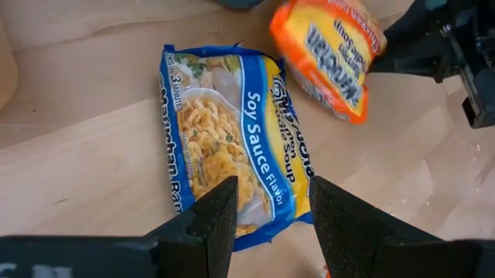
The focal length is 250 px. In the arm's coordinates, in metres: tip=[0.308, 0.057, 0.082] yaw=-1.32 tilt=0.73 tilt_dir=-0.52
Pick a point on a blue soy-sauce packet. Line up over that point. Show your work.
Blue soy-sauce packet: at (231, 147)
Spot straight below the gripper: (200, 183)
Error right in the picture ≈ 0.003 m
Error up in the picture ≈ 0.022 m
Picture right, in the arm's axes = (cos(yaw), sin(yaw)) = (cos(-1.32), sin(-1.32)) = (0.248, -0.969)
Picture up, in the arm's axes = (-sin(yaw), cos(yaw)) = (0.969, 0.248)
Move = error right · picture right + error up · picture up = 0.003 · (0.248, -0.969) + 0.022 · (0.969, 0.248) = (0.022, 0.003) m
Target = tip + move = (0.308, 0.057) + (0.022, 0.003) = (0.330, 0.060) m
Length of the move = √(0.022² + 0.003²) = 0.022 m
Lined up before moving (within 0.02 m)? 0.022 ≥ 0.02, so no
